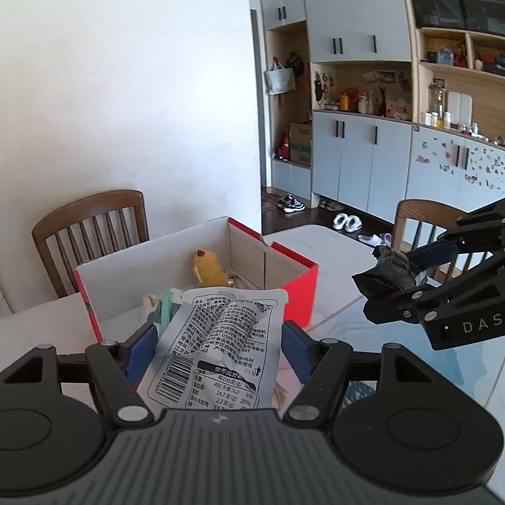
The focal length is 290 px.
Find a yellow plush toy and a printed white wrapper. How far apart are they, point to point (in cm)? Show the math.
Yellow plush toy: at (209, 273), depth ≈ 47.0 cm
Printed white wrapper: at (218, 351), depth ≈ 13.3 cm
Gap across the image ≈ 2.4 cm
Depth gap = 47.0 - 13.3 = 33.7 cm
Straight-line distance = √(gap across the image² + depth gap²) = √(2.4² + 33.7²) = 33.8 cm
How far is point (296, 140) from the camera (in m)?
2.65
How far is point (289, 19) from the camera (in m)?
2.02
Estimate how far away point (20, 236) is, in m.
0.94
